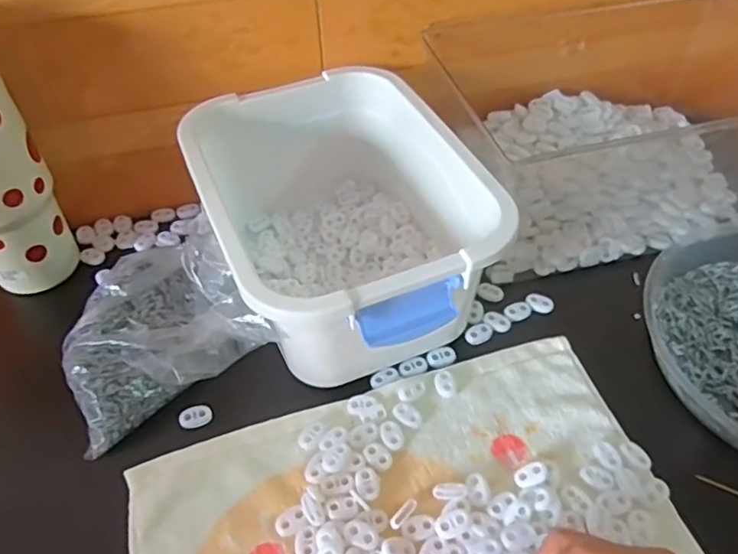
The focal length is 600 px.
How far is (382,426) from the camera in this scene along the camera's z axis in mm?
421

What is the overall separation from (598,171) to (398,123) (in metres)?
0.189

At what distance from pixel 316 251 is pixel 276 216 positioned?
0.063 meters

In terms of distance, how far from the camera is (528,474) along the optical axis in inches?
15.41

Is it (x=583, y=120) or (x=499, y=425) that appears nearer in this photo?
(x=499, y=425)

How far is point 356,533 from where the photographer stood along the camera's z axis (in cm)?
36.5

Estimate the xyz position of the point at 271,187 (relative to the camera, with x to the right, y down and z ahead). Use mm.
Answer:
(-92, -83, 569)

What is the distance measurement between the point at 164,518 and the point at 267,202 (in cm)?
29.8

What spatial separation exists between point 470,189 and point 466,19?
0.194 metres

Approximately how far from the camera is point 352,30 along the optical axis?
0.527 metres

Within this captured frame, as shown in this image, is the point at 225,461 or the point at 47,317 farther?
the point at 47,317

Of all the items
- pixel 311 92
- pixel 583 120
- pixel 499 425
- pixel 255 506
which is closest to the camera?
pixel 255 506

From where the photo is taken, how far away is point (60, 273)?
52.9 cm

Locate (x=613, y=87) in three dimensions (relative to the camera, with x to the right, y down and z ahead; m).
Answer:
(0.288, -0.222, 0.715)

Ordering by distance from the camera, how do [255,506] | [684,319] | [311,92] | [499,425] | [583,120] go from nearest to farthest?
[255,506] → [499,425] → [684,319] → [311,92] → [583,120]

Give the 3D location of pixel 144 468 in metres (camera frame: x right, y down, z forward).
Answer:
(-0.153, 0.130, 0.408)

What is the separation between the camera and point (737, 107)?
2.179 feet

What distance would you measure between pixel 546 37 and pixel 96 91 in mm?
409

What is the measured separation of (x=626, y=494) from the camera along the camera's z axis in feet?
1.255

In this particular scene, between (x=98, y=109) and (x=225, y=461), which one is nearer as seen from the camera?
(x=225, y=461)

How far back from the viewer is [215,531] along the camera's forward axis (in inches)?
14.88

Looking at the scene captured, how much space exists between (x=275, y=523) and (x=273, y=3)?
0.393m

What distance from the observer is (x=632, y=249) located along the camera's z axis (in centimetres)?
53.7
